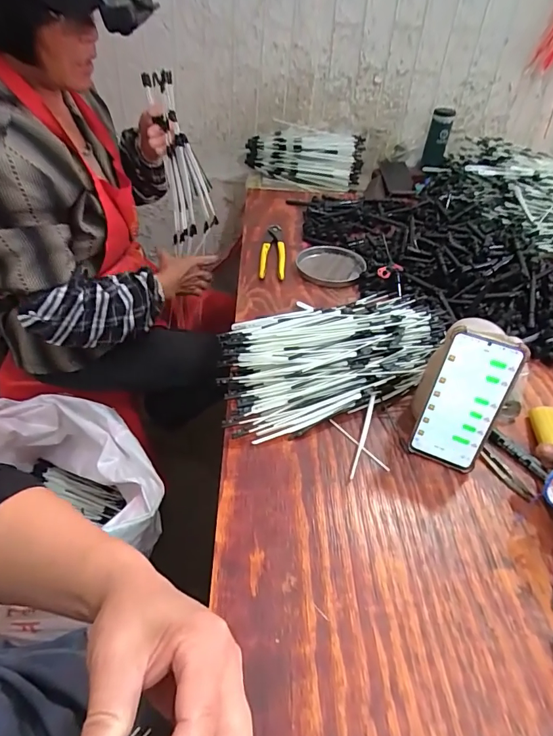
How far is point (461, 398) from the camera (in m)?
0.483
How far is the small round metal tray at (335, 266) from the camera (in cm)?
84.8
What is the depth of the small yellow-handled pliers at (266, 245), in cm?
87.3
